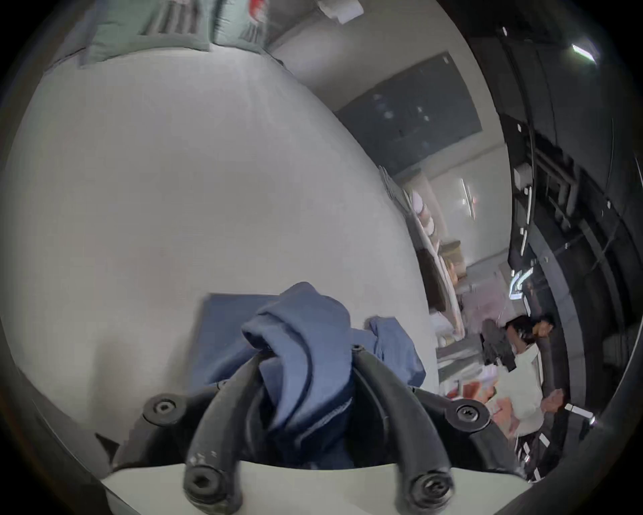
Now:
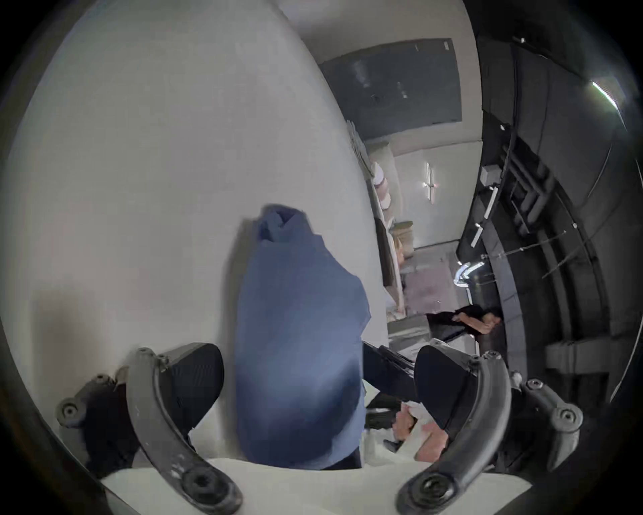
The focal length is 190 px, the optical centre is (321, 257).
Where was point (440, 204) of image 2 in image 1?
[483, 217]
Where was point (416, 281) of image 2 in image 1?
[473, 300]
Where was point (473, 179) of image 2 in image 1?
[507, 184]
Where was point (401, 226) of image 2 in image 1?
[449, 247]
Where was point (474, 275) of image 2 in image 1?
[528, 283]
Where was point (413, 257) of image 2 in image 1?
[467, 275]
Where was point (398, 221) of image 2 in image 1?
[445, 242]
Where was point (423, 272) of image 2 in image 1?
[479, 289]
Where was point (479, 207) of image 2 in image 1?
[520, 211]
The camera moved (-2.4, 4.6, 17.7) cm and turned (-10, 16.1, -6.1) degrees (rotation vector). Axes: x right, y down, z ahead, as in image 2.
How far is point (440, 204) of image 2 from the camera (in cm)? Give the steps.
In image 1: (483, 217)
Lens distortion: too large to triangulate
Estimated depth ≈ 380.4 cm
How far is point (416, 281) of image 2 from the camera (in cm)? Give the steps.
In image 1: (473, 300)
Lens distortion: too large to triangulate
Estimated depth ≈ 683.1 cm
